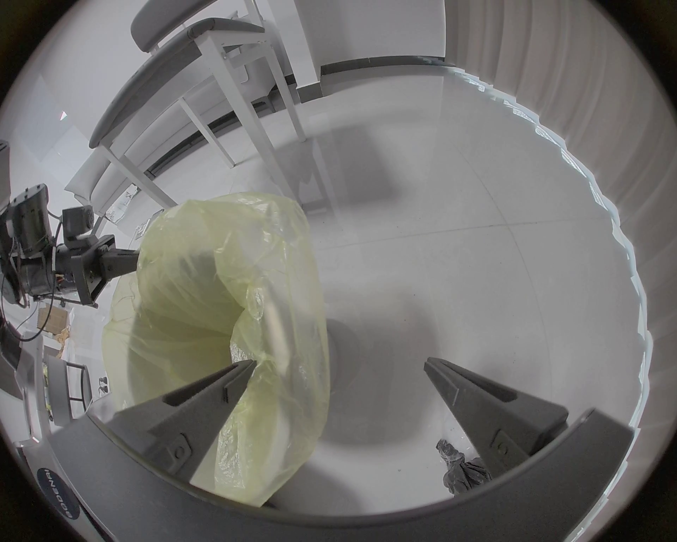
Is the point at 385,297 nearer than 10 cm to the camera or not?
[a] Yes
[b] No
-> b
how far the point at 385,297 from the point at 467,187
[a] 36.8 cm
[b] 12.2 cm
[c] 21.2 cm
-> a
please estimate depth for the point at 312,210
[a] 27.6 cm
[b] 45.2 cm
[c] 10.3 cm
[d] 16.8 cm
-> b
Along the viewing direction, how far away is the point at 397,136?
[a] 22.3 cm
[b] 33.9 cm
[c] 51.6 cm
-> c
